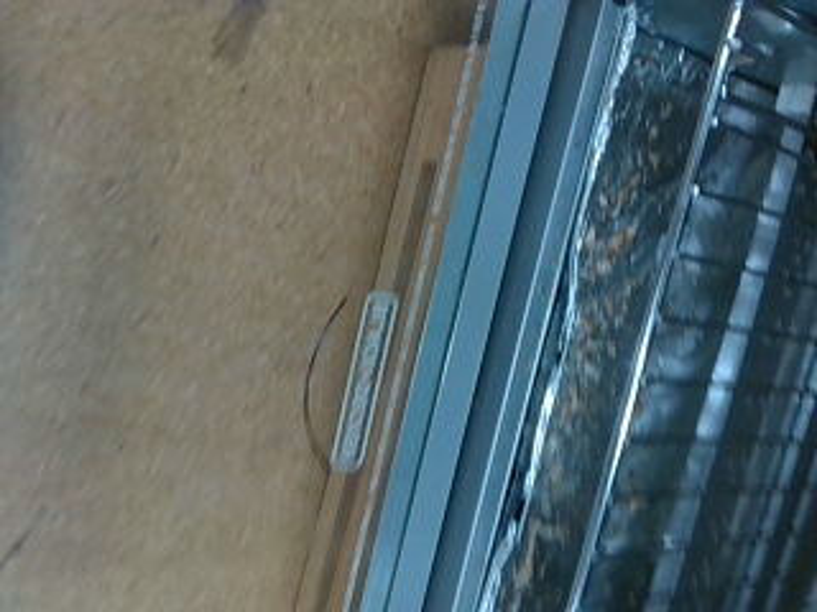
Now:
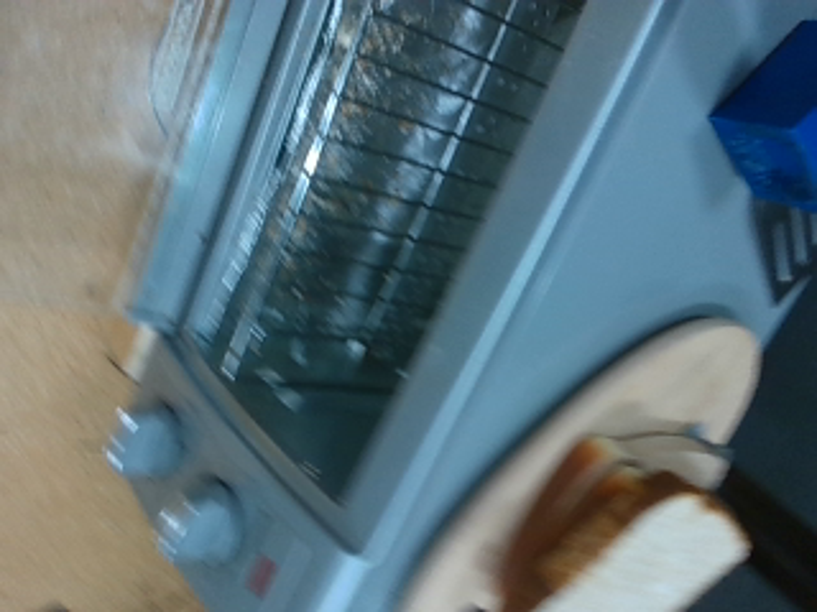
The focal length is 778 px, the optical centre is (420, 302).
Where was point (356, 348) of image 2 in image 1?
out of view
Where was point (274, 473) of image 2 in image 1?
out of view
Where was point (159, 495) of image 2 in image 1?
out of view
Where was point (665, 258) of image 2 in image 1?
out of view
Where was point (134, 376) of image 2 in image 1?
out of view
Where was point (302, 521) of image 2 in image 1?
out of view
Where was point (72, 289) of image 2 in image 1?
out of view
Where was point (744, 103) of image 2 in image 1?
out of view
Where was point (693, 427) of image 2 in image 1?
out of view
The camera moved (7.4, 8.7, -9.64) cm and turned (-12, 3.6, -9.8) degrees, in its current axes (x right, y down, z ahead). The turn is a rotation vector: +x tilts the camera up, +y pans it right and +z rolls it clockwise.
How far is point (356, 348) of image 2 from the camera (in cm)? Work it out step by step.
In image 1: out of view, so can't triangulate
Depth by eye ≈ 46.5 cm
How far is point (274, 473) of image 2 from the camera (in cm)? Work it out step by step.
In image 1: out of view, so can't triangulate
Depth by eye ≈ 33.6 cm
